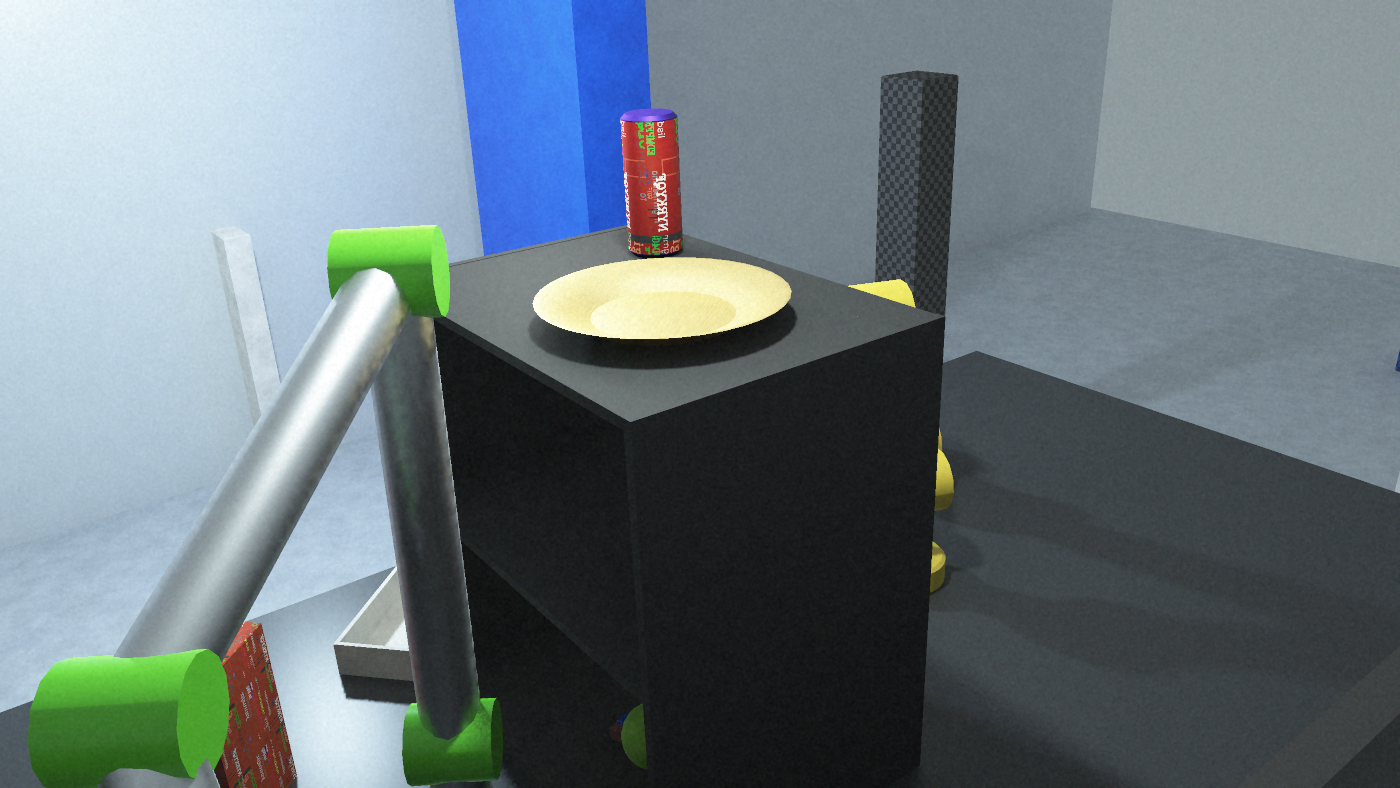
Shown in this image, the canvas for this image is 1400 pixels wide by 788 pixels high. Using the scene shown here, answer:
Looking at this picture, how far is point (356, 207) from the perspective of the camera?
315.6 cm

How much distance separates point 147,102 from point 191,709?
8.684 feet

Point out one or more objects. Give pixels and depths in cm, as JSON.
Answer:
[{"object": "can", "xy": [652, 182], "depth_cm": 101.1}]

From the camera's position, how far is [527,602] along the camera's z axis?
1223 millimetres

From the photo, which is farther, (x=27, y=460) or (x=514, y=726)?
(x=27, y=460)

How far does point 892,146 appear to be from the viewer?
8.620 feet

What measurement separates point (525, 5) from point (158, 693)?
7.570ft

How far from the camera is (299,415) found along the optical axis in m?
0.63

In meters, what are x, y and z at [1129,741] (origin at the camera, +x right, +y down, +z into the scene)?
(0.420, 0.340, 1.063)

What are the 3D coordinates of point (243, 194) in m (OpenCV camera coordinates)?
(-1.238, -0.541, 2.948)

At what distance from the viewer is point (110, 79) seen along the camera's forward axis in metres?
2.67

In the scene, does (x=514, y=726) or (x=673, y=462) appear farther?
(x=514, y=726)

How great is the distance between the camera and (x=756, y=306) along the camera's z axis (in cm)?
87.1

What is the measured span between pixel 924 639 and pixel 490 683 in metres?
0.47

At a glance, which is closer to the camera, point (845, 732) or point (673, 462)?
point (673, 462)

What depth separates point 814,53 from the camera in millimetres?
4094

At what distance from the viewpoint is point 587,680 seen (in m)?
1.17

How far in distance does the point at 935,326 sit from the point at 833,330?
84 millimetres
